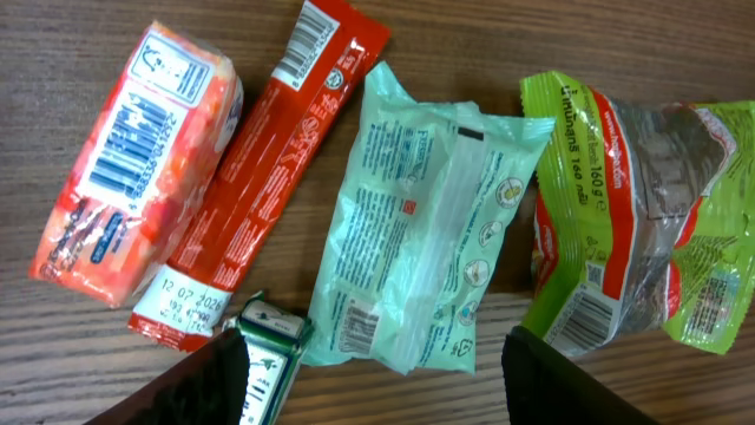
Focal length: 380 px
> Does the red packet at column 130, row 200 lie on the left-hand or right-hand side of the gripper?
left
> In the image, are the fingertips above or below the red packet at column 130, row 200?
below
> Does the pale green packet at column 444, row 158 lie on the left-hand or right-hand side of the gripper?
right
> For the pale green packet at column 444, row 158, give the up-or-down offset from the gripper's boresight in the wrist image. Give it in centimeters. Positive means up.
2.7
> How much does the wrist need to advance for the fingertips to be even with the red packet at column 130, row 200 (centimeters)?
2.0
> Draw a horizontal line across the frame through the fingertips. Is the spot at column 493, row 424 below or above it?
below
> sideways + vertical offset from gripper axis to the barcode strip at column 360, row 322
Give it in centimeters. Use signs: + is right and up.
-0.7, -3.9
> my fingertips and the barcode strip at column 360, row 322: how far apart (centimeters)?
6.5
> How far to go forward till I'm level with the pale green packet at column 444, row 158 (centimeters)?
6.9
